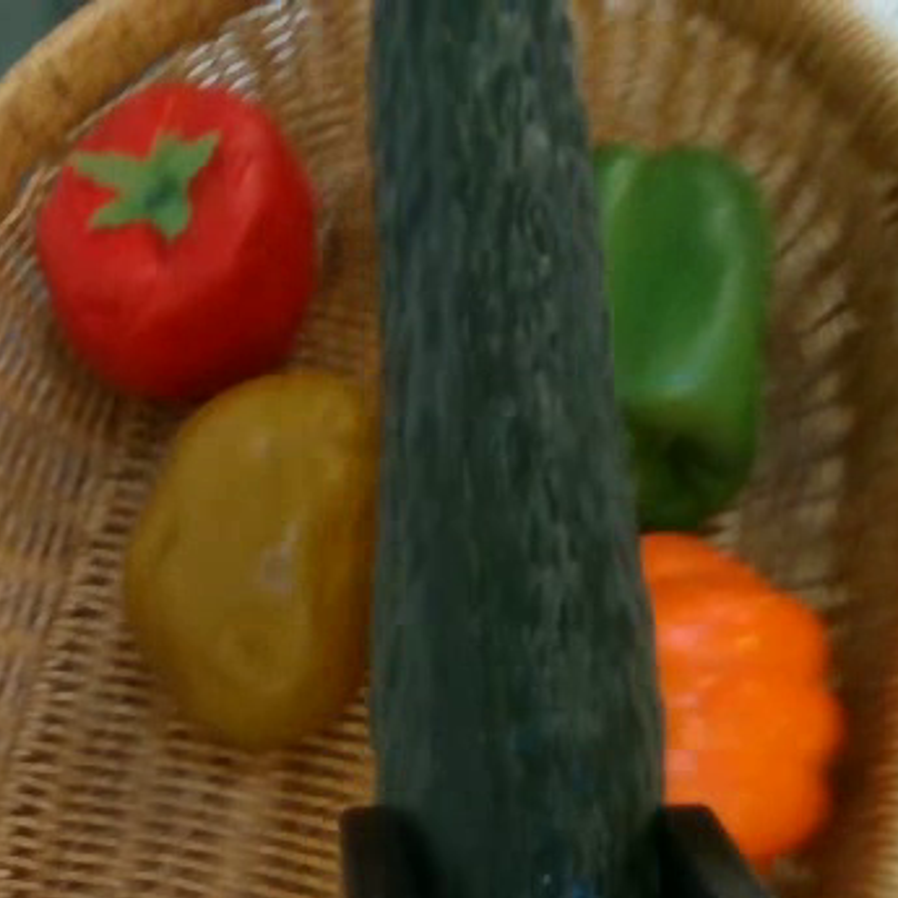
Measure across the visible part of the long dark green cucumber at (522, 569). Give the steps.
Actual span ≈ 3.1 cm
Opposite edges: (375, 580), (638, 562)
Apparent span = √((638 − 375)² + (580 − 562)²) = 264 px
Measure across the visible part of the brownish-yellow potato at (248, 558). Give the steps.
Actual span ≈ 8.8 cm
Opposite edges: (237, 744), (260, 378)
Apparent span = √((260 − 237)² + (744 − 378)²) = 367 px
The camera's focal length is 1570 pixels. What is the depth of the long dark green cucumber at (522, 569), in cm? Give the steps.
Distance = focal length × actual span ÷ apparent span = 1570 × 3.1 ÷ 264 = 18.4 cm
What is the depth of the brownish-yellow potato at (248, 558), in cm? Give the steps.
Distance = focal length × actual span ÷ apparent span = 1570 × 8.8 ÷ 367 = 37.6 cm
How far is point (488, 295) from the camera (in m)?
0.188
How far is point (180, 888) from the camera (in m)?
0.395
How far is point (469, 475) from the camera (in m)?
0.181
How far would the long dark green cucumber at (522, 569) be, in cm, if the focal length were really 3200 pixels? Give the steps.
Distance = focal length × actual span ÷ apparent span = 3200 × 3.1 ÷ 264 = 37.6 cm
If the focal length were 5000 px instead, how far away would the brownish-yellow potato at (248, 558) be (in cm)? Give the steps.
Distance = focal length × actual span ÷ apparent span = 5000 × 8.8 ÷ 367 = 119.9 cm
